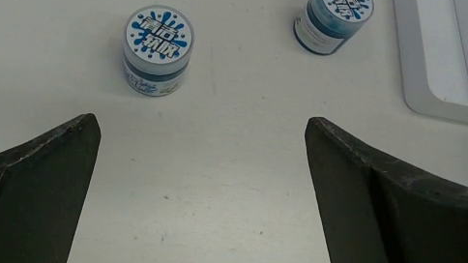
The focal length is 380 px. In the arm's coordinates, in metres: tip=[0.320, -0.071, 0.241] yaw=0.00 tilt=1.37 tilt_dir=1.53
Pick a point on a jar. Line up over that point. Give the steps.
Jar: pixel (159, 47)
Where the gripper would land: (153, 211)
Error right in the image ≈ -0.012 m
Error up in the image ≈ 0.127 m
Image right, in the arm's axes = (cos(yaw), sin(yaw)) = (cos(0.00), sin(0.00)) = (1.000, 0.000)
Image up, in the arm's axes = (-sin(yaw), cos(yaw)) = (0.000, 1.000)
Move = error right · image right + error up · image up = -0.012 · (1.000, 0.000) + 0.127 · (0.000, 1.000) = (-0.012, 0.127) m
Goal = tip + move = (0.320, -0.071) + (-0.012, 0.127) = (0.308, 0.056) m
Length of the move = √((-0.012)² + 0.127²) = 0.128 m
Lined up before the move (within 0.02 m)? 0.128 ≥ 0.02, so no
